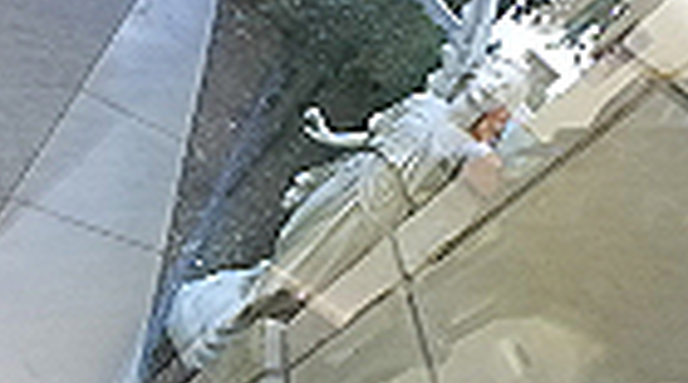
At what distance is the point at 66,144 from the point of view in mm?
1579

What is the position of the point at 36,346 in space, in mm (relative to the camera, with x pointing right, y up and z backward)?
(-787, -400, -1182)

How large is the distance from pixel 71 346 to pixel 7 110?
814mm

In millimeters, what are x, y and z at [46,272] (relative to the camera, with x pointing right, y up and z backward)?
(-836, -231, -1303)

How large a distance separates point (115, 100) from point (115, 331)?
949 millimetres

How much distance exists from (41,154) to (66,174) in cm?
9.2

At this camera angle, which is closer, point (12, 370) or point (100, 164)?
point (12, 370)

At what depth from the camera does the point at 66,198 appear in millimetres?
1466

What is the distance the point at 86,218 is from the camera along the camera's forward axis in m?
1.471

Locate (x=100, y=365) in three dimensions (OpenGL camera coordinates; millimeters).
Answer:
(-661, -478, -1240)

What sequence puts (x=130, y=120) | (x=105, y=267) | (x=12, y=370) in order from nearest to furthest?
(x=12, y=370) < (x=105, y=267) < (x=130, y=120)

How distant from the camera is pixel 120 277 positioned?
142.2 cm

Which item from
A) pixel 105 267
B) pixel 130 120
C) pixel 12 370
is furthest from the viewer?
pixel 130 120

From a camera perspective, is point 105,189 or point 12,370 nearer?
point 12,370

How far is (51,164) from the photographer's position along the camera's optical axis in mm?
1505

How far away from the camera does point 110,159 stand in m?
1.656

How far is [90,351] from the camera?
49.08 inches

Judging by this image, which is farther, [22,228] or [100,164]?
[100,164]

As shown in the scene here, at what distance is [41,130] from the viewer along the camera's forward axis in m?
1.541

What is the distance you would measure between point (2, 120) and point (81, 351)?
79.3 centimetres

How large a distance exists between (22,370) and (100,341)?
0.184 m

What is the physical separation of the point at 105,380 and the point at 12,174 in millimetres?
687

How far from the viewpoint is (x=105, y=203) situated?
1.541m
